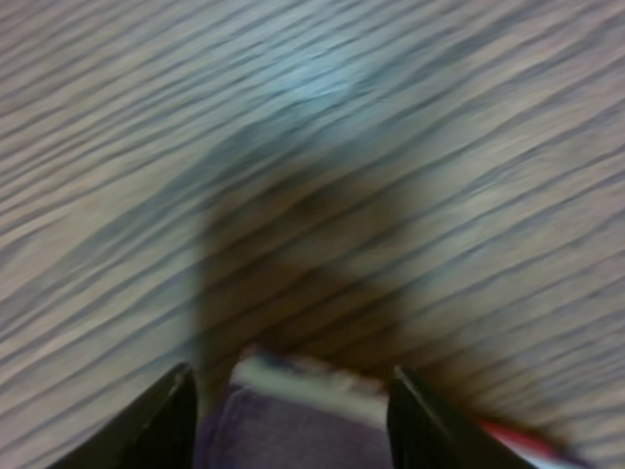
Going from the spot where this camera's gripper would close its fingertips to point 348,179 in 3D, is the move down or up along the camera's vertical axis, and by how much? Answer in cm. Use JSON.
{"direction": "up", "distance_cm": 5.1}

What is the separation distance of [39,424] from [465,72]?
0.181 metres

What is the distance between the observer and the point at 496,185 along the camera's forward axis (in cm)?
13.0

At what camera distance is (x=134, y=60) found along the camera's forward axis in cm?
12.3

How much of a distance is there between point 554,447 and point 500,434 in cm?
2.0

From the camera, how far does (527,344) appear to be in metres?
0.138

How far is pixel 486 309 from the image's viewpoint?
5.35 inches

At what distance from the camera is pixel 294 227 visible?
13.1 cm

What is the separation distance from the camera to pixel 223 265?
0.133m

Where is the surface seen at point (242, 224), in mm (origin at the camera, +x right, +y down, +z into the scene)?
(-22, -3, 131)

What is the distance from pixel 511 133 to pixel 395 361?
7.9 centimetres

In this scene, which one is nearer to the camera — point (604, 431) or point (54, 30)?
point (54, 30)

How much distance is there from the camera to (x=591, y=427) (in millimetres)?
143

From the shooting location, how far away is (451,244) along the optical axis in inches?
5.21

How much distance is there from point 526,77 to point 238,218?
94mm

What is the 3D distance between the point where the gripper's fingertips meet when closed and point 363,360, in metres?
0.049

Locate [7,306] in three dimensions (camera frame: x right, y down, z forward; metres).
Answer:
(-0.103, 0.024, 0.136)

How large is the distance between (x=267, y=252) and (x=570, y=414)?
0.113 m

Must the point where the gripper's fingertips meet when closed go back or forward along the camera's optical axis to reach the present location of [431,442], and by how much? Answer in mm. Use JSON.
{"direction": "back", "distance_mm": 27}

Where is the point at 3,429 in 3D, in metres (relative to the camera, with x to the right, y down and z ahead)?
(-0.110, 0.069, 0.143)

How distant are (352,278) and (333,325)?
1.7cm

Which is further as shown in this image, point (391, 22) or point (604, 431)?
point (604, 431)

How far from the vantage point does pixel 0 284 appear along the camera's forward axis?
0.134 m

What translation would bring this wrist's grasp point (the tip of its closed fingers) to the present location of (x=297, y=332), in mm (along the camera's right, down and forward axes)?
(0, -3, 42)
